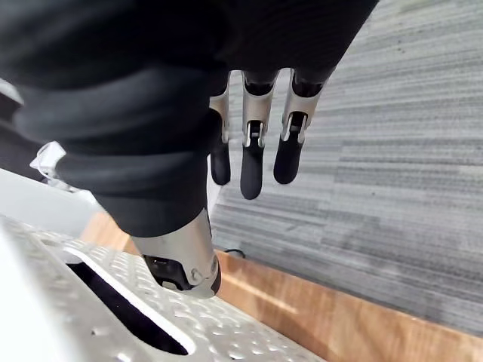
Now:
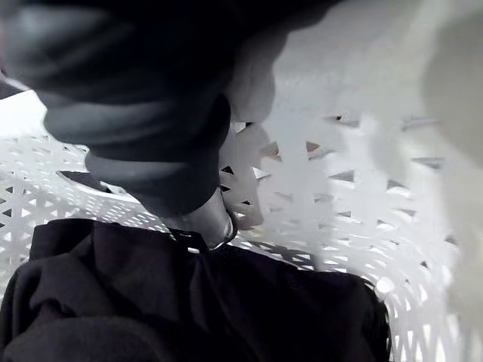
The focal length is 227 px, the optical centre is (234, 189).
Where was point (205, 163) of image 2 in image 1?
on the gripper
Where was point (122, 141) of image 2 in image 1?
on the gripper
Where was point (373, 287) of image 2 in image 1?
out of view
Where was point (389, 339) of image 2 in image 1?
out of view
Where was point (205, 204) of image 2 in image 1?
on the gripper
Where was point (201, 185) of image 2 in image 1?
on the gripper
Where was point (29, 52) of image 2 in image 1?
on the gripper
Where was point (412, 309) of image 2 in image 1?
out of view
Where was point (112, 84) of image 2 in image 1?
on the gripper
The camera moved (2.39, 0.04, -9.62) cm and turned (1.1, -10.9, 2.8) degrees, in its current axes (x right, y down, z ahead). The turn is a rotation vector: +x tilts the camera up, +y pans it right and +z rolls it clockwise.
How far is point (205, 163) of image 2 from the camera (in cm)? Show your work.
In image 1: it moves with the camera, so can't triangulate
Estimated depth ≈ 7.3 cm
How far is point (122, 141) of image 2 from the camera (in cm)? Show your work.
In image 1: it moves with the camera, so can't triangulate
Estimated depth ≈ 6.0 cm
